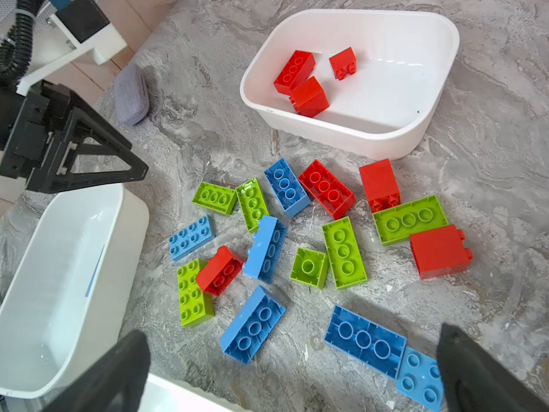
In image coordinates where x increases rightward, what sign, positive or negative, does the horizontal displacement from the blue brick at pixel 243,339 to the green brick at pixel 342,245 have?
positive
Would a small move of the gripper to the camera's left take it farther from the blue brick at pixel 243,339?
no
